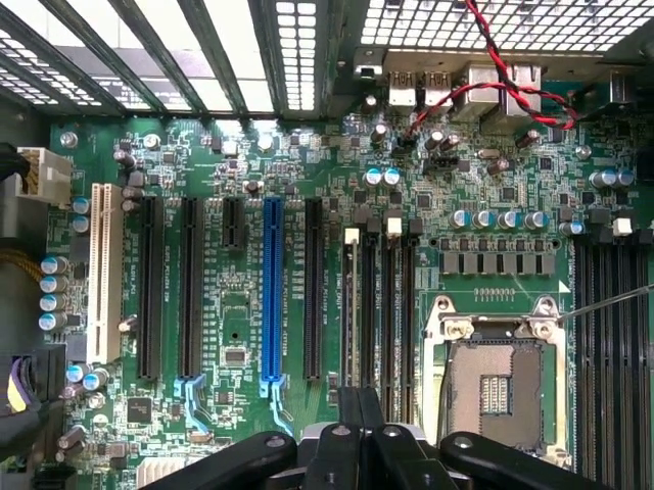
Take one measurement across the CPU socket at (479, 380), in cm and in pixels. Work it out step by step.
Actual span ≈ 7.7 cm
Endpoints: (422, 380), (565, 380)
Span in pixels = 565 - 422 = 143 px
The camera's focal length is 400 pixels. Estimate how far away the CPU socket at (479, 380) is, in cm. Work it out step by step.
Depth = focal length × actual span / span in pixels = 400 × 7.7 / 143 = 21.5 cm
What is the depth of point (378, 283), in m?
0.208
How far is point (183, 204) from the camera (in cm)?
19.7
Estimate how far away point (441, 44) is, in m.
0.173
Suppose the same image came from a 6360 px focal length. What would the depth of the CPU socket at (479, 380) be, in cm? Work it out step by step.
Depth = focal length × actual span / span in pixels = 6360 × 7.7 / 143 = 342.5 cm
